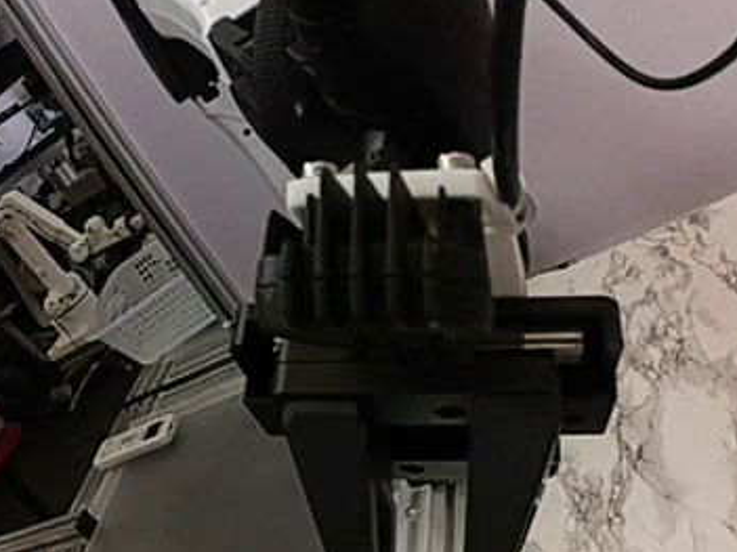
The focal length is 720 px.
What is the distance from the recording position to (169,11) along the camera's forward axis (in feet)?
1.34

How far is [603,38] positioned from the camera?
661 millimetres

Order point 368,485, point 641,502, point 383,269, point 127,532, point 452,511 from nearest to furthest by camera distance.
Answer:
point 383,269
point 368,485
point 641,502
point 452,511
point 127,532

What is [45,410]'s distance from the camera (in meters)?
2.95

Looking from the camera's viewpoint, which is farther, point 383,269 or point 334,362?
point 334,362

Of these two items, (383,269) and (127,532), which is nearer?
(383,269)

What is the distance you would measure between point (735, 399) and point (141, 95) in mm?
640

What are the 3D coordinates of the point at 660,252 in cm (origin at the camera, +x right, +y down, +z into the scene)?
(27.8, -2.3, 65.3)

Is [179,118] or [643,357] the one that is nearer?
[643,357]

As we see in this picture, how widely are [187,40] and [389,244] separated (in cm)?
41.6

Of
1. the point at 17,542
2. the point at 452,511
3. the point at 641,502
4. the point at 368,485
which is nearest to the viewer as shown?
the point at 368,485

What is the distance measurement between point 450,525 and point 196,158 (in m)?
0.47

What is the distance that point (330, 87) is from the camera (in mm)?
199

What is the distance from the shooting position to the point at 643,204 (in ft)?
2.42

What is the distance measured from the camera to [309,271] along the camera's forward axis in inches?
3.97

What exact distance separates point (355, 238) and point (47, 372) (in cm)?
338.0

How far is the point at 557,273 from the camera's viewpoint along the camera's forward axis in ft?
2.36

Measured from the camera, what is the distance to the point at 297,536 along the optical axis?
0.59 m

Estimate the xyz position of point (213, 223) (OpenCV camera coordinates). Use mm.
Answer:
(-176, -60, 807)

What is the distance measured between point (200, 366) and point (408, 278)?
37.23 inches

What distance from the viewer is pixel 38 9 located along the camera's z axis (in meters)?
0.70

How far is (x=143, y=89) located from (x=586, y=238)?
1.655ft

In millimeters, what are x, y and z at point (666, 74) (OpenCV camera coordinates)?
(300, -204, 669)
